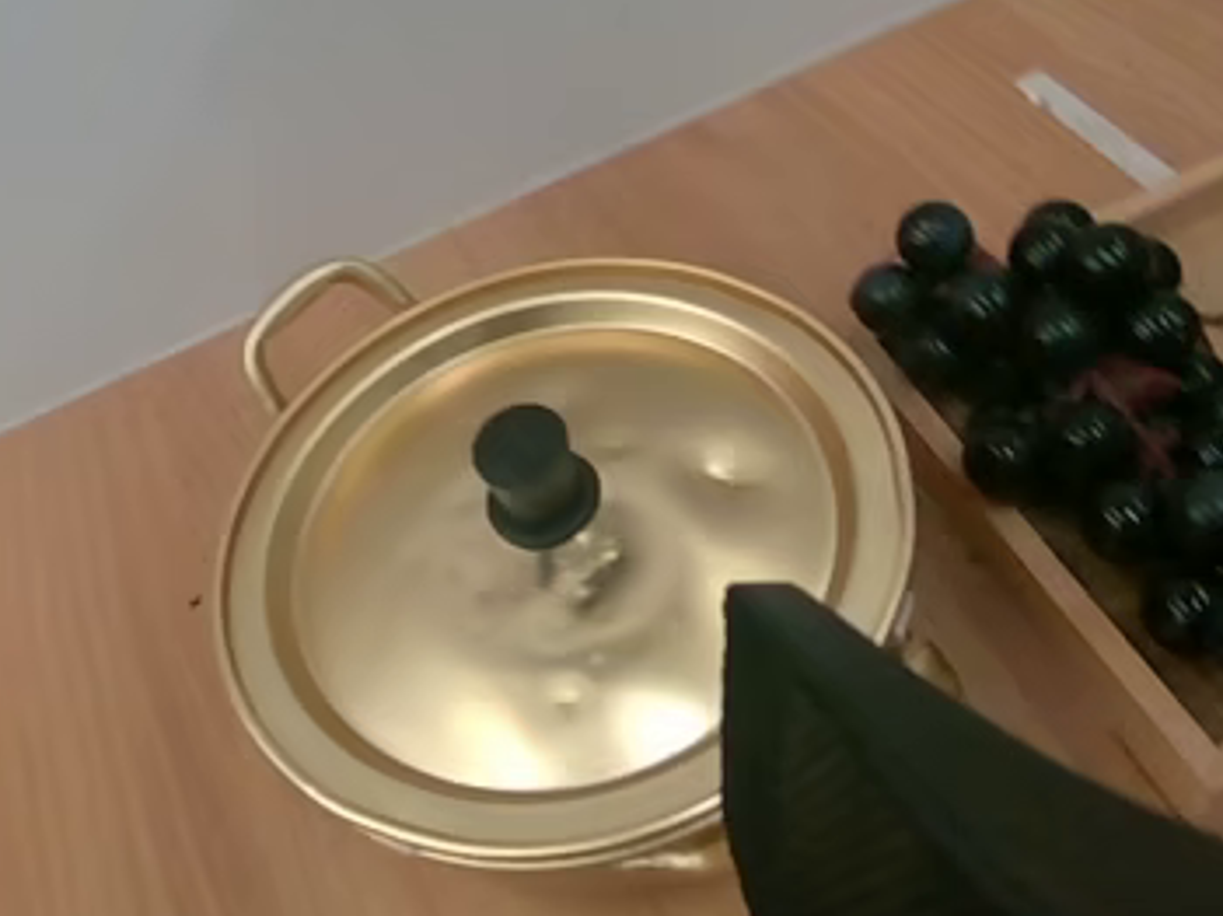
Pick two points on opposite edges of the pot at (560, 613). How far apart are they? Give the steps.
Actual size: about 15.5 cm
Edge pixels: (341, 813), (782, 302)
Apparent size = sqrt((782 - 341)^2 + (813 - 302)^2) = 675 px
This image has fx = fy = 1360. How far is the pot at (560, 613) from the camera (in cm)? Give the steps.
Distance from the camera = focal length * actual size / apparent size = 1360 * 15.5 / 675 = 31.2 cm
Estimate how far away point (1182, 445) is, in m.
0.32
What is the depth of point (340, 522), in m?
0.32
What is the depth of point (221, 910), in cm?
34.5
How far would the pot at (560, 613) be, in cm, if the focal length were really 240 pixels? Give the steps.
Distance from the camera = focal length * actual size / apparent size = 240 * 15.5 / 675 = 5.5 cm
